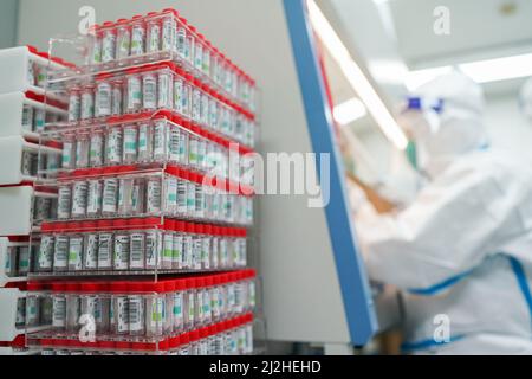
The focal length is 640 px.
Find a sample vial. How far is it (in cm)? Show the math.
Position in the image: (133, 92)
Endpoints: (131, 113), (135, 70)
Span in the image = √((135 − 131)² + (113 − 70)²) = 43 px
True span ≈ 7.0 cm
Distance from the camera = focal length × true span ÷ span in the image = 640 × 7.0 ÷ 43 = 104.2 cm
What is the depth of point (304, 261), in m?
1.309
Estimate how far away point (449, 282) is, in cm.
157.7
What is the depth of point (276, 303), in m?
1.315
